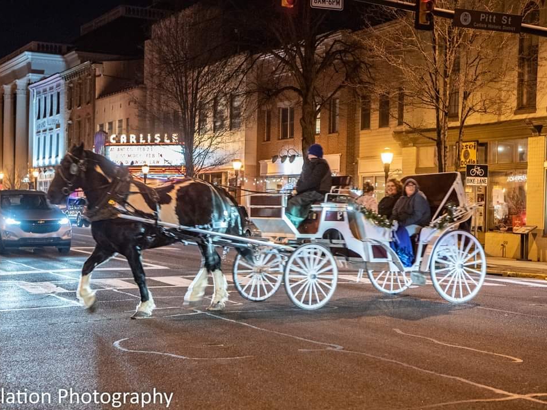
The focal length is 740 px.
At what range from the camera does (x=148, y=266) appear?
1754 centimetres

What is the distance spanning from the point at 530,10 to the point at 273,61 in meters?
16.3

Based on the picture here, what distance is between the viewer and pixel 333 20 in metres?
33.2

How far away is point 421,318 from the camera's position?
10.2m

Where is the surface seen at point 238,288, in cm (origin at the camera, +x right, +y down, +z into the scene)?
(-54, 129, 1133)

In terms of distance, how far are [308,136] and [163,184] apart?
17279 mm

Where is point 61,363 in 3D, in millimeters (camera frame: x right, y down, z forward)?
(-2110, 1578, 7292)

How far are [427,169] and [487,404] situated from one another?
2245 cm

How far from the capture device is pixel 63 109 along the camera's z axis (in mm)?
64437

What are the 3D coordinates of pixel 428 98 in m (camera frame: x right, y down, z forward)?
(5.14, -3.53, 24.43)

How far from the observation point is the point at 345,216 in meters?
11.5

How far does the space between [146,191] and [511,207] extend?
1753cm

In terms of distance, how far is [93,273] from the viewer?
1555 cm

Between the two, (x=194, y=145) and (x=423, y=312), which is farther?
(x=194, y=145)

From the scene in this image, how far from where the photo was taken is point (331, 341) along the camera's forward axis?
850 cm

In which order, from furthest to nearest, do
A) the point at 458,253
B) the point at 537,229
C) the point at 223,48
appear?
the point at 223,48
the point at 537,229
the point at 458,253

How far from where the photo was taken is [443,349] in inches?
321

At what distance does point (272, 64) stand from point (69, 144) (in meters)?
31.7

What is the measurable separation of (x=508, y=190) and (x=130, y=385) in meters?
20.8

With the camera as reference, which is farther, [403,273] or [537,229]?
[537,229]

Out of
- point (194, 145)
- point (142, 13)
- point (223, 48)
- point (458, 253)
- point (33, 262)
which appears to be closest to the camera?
point (458, 253)

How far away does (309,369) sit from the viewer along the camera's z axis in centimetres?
717
